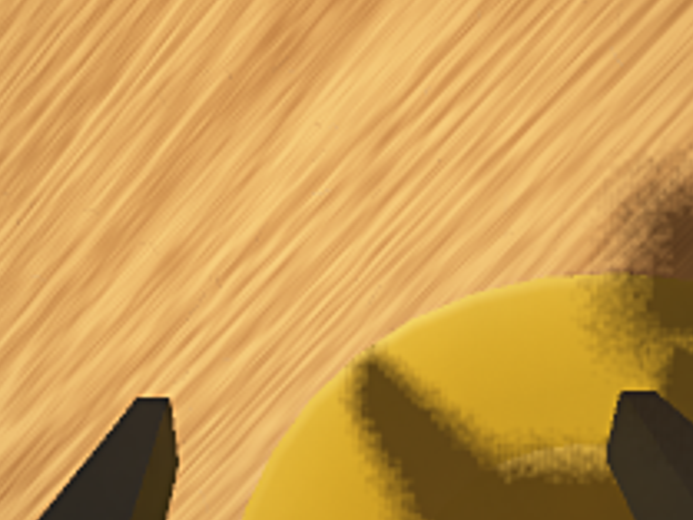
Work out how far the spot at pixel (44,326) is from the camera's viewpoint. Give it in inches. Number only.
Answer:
8.0
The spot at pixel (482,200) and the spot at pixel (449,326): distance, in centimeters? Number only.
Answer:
3.6
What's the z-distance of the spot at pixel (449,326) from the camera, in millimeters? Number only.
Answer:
148
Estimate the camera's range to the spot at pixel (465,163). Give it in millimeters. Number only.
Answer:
168
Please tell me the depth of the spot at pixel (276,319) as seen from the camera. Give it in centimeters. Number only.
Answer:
18.1
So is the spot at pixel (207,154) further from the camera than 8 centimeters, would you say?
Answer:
yes
